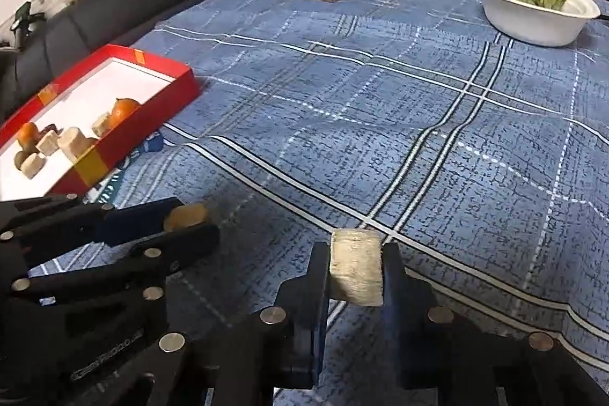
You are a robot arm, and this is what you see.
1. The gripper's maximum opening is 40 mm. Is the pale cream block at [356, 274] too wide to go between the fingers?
No.
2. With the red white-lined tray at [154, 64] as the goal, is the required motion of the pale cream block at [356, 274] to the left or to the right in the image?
Left.
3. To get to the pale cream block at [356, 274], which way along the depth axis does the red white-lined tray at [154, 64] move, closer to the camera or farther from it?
Closer.
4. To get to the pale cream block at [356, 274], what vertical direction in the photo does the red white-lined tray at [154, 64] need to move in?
Down.
